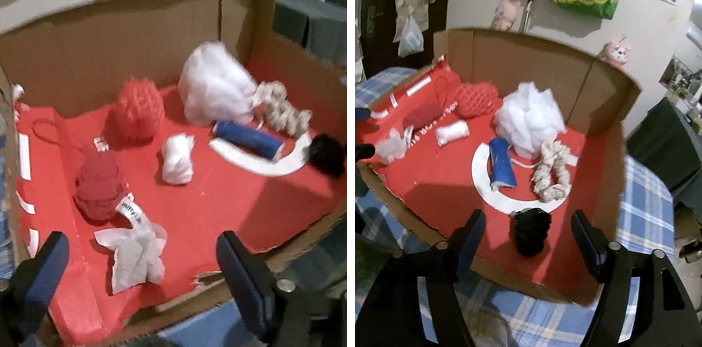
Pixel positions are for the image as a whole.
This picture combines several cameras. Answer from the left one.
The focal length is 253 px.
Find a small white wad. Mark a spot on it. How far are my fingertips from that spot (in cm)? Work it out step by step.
Where the fingertips would meet: pixel (142, 236), depth: about 13.1 cm
Small white wad: pixel (177, 159), depth: about 22.0 cm
Forward = object depth - fingertip depth = 22.0 - 13.1 = 8.9 cm
Right of the fingertips: about 3.1 cm
Down from the fingertips: about -4.3 cm
Total distance = sqrt(forward^2 + right^2 + down^2) = sqrt(8.9^2 + 3.1^2 + (-4.3)^2) = 10.4 cm
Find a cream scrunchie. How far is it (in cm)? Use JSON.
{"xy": [281, 110], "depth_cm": 26.1}
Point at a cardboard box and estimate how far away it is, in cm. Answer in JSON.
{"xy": [75, 65], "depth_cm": 26.4}
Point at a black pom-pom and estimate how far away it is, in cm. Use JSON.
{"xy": [327, 155], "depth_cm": 21.0}
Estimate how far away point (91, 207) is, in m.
0.196
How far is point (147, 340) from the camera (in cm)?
14.8
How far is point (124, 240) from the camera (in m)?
0.186
